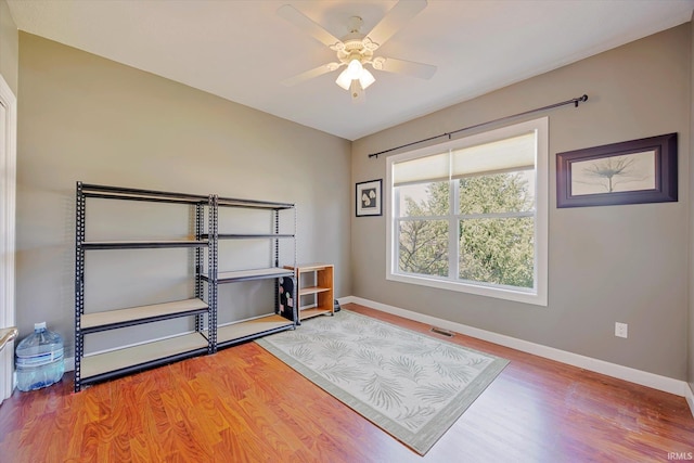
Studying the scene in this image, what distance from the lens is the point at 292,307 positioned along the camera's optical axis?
3.28 m

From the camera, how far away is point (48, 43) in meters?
2.18

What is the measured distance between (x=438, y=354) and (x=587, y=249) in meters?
1.53

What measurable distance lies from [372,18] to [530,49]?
52.4 inches

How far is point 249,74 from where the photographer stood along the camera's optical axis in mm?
2619

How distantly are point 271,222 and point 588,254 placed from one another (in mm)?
3211

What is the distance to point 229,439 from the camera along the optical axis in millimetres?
1537

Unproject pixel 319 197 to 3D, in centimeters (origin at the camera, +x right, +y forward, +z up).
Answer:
(-40, 407, 49)

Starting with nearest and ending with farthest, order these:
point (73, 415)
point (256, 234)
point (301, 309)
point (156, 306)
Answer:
point (73, 415) → point (156, 306) → point (256, 234) → point (301, 309)

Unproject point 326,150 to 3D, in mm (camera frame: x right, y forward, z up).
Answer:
(-298, 4164, 1206)

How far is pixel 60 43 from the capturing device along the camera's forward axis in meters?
2.22

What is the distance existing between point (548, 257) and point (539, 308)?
48 cm

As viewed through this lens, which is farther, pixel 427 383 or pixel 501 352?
pixel 501 352

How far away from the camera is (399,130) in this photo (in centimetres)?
381

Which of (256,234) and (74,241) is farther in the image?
(256,234)

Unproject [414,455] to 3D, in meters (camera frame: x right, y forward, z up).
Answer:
(0.35, 1.44, -1.15)

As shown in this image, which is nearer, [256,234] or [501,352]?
[501,352]

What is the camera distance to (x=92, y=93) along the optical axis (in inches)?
92.8

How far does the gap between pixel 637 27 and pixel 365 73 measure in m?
1.96

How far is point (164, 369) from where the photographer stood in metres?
2.28

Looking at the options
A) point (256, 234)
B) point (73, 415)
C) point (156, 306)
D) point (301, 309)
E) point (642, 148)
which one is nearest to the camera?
point (73, 415)

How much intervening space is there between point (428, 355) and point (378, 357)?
460mm

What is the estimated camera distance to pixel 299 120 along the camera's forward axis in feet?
12.2
